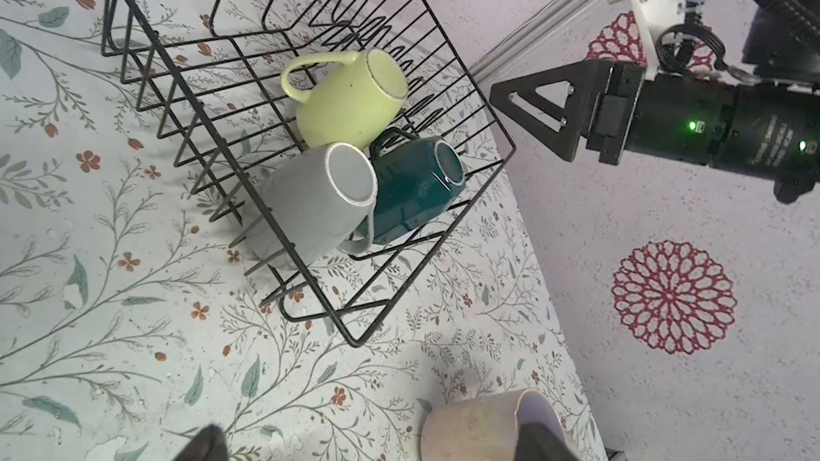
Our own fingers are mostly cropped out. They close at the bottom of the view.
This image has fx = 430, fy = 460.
<question>Is the arm lined up on the dark teal mug at pixel column 421, row 175, give or take 3.9 centimeters?</question>
<answer>No.</answer>
<question>Is the arm lined up on the pale yellow-green mug at pixel column 352, row 105, give or take 4.3 centimeters?</question>
<answer>Yes.</answer>
<question>Forward gap along the gripper's axis between gripper tips and the pale yellow-green mug at pixel column 352, row 105? Measure in centimetres.</question>
<answer>35.3 centimeters.</answer>
<question>After going 10 centimeters forward, am I still short of the dark teal mug at pixel column 421, row 175?</question>
<answer>Yes.</answer>
